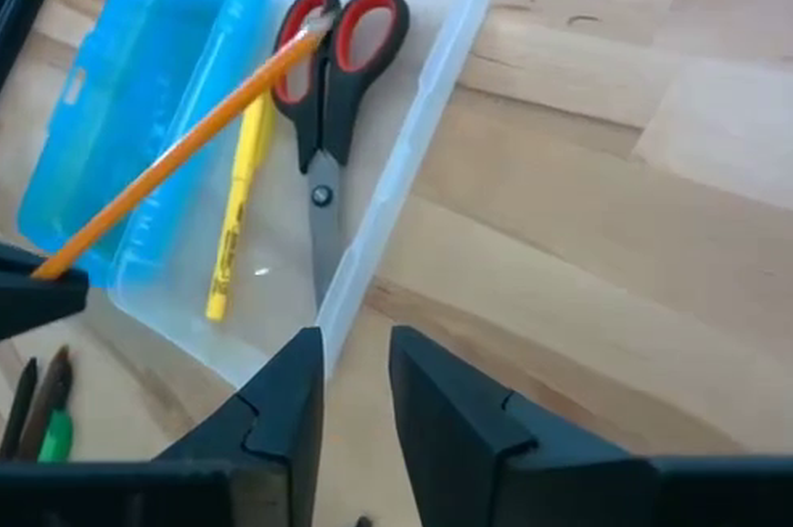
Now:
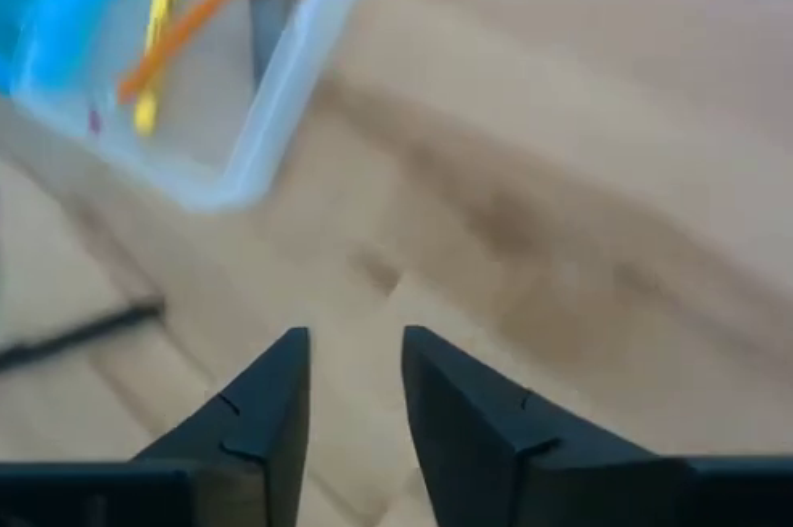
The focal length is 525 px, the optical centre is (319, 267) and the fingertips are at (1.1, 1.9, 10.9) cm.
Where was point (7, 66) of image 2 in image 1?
[108, 267]
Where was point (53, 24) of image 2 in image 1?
[149, 234]
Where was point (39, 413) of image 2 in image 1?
out of view
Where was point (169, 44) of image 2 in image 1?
[239, 250]
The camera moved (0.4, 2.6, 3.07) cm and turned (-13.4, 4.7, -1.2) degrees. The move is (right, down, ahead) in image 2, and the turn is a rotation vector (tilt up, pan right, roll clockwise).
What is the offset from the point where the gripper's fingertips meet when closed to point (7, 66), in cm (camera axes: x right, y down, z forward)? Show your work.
Match in image 1: (108, 267)
Lens distortion: small
Without the rotation = (108, 267) rotated by (13.4, -4.7, 1.2) degrees = (50, 134)
Disparity in y = 134 - 66 = 68 px
Pixels from centre = 134 - 267 = -133 px
Depth = (focal length × move down - pixels from centre × move ahead) / disparity = (525 × 2.6 - (-133) × 3.07) / 68 = (1365 - (-408.31)) / 68 = 1773.31 / 68 = 26.1 cm
Right of the camera ≈ -15.8 cm
Down from the camera ≈ -10.1 cm
Offset = (right, down, depth) - fingertips = (-15.8, -10.1, 26.1) - (1.1, 1.9, 10.9) = (-16.9, -12.0, 15.2) cm
Is that point where the fingertips would close? no
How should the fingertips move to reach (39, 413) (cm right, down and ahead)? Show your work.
Match in image 1: out of view, so can't triangulate
Depth by eye ≈ 28.0 cm
Right of the camera ≈ -15.1 cm
Down from the camera ≈ 7.9 cm
Offset = (right, down, depth) - fingertips = (-15.1, 7.9, 28.0) - (1.1, 1.9, 10.9) = (-16.2, 6.0, 17.1) cm
Is that point where the fingertips would close? no
